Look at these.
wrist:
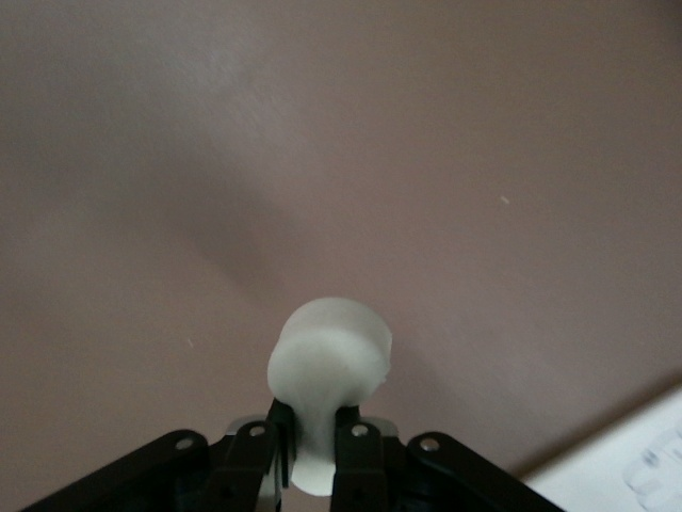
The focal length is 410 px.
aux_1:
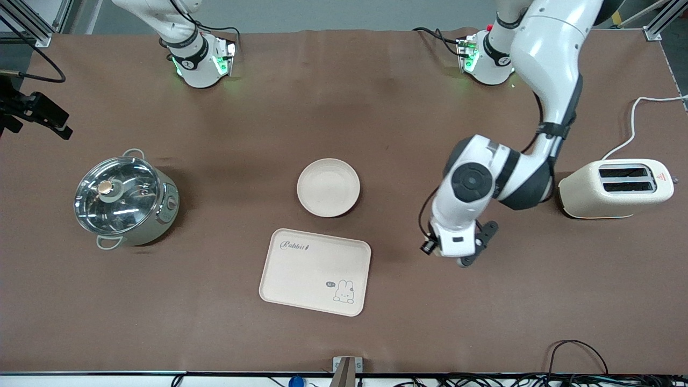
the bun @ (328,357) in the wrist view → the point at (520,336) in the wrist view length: 21 centimetres
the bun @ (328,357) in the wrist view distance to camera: 13 centimetres
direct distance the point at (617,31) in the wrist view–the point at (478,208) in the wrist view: 15 centimetres
